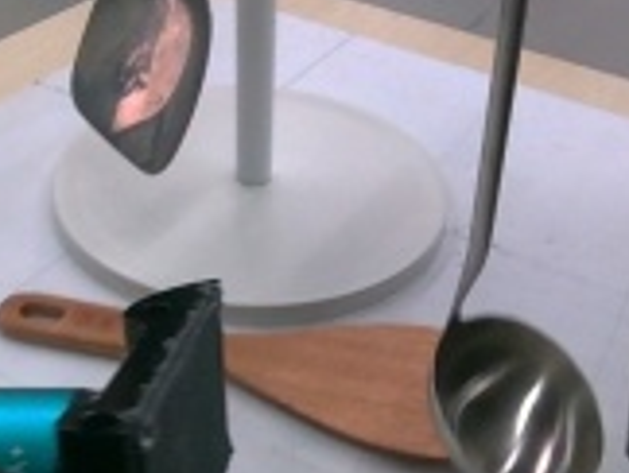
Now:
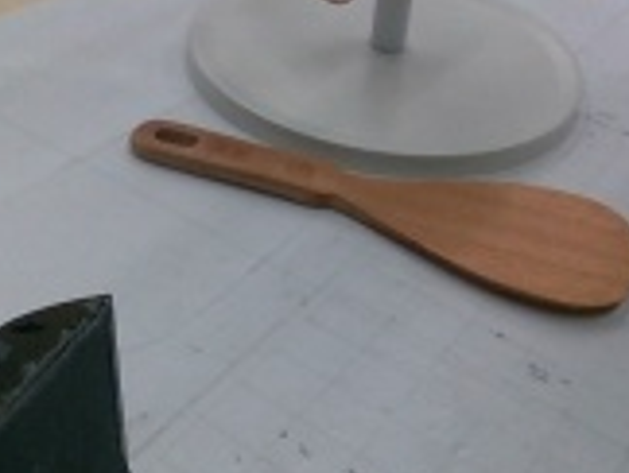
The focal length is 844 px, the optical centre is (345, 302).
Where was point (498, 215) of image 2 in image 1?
[368, 361]
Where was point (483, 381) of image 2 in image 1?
out of view
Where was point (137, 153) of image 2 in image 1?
[3, 332]
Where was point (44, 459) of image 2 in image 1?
on the gripper
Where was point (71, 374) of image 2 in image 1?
on the gripper
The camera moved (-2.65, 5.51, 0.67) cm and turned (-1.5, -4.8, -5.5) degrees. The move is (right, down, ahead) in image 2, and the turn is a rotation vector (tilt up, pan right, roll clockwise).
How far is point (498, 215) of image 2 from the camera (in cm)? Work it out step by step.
Match in image 1: (368, 361)
Lens distortion: small
With the camera's turn undone = (368, 361) rotated by (1.5, 4.8, 5.5) degrees = (434, 344)
Parallax in y = 344 − 215 = 129 px
Pixels from centre = 344 − 302 = 42 px
Depth = (focal length × move down − pixels from centre × move ahead) ÷ parallax = (844 × 5.51 − 42 × 0.67) ÷ 129 = (4650.44 − 28.14) ÷ 129 = 4622.3 ÷ 129 = 35.8 cm
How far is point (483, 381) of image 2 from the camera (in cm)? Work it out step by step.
Match in image 1: out of view, so can't triangulate
Estimated depth ≈ 29.4 cm
